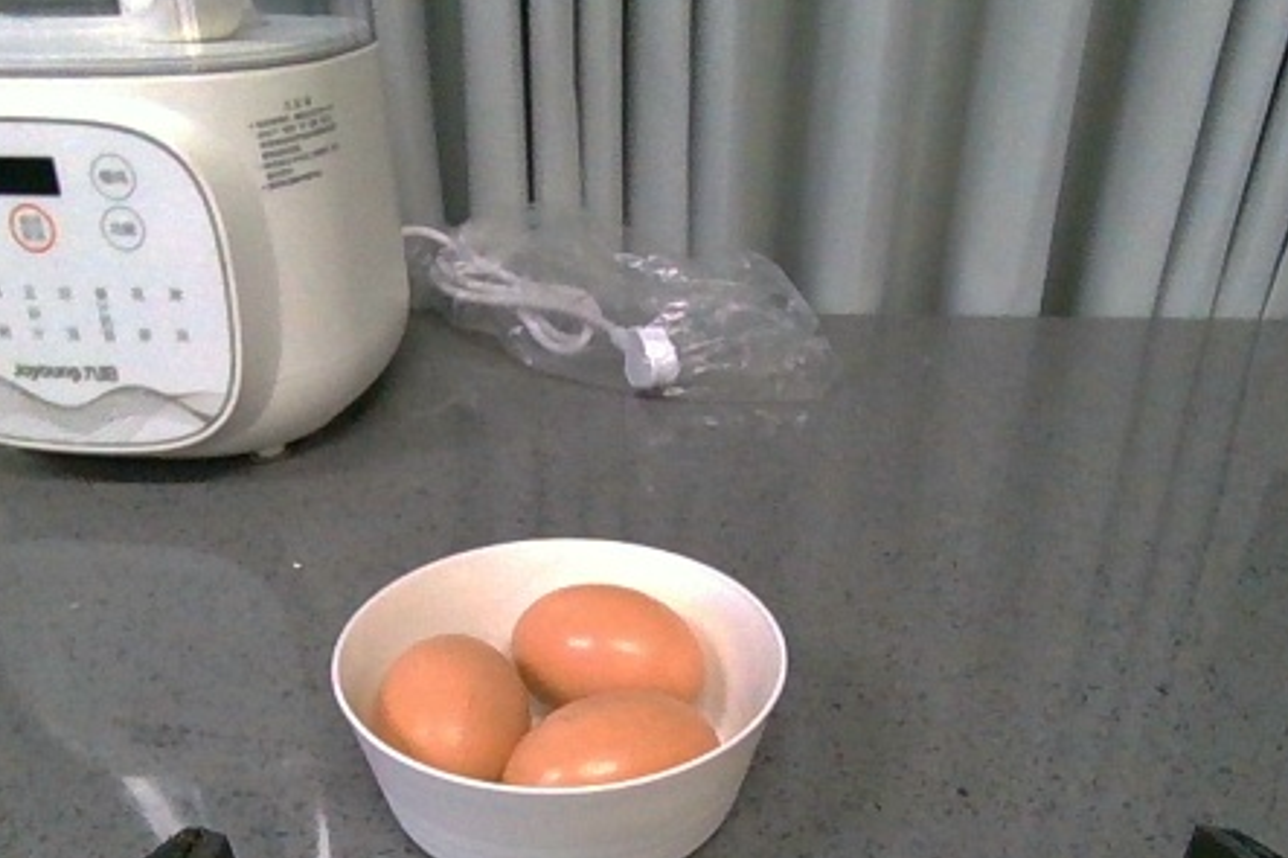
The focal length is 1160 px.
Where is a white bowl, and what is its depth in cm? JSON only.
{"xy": [507, 836], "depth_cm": 27.0}
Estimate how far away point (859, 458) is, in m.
0.534
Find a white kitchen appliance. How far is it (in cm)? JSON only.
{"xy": [126, 173], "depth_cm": 42.8}
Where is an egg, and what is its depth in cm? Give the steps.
Position in the image: (617, 734)
Edges: (511, 757), (702, 718)
Size in pixels = √((702 - 511)² + (757 - 718)²) = 195 px
Actual size ≈ 4.9 cm
Distance = focal length × actual size / size in pixels = 1160 × 4.9 / 195 = 29.1 cm
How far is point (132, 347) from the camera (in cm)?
46.2
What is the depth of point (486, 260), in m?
0.687
